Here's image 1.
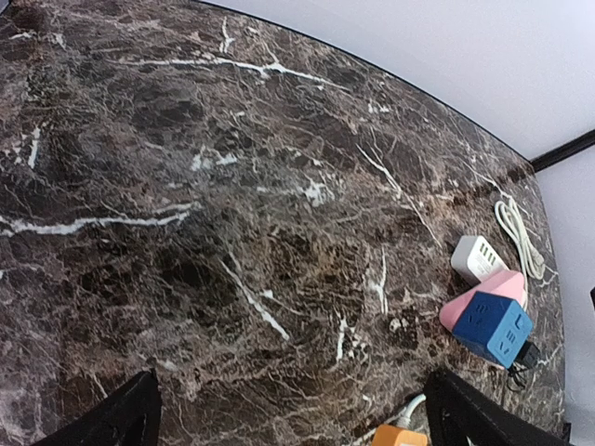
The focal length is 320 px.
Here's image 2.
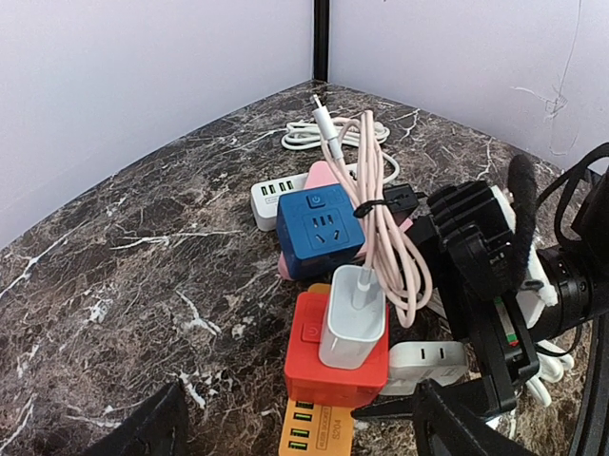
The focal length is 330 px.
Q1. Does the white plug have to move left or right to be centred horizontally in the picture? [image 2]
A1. left

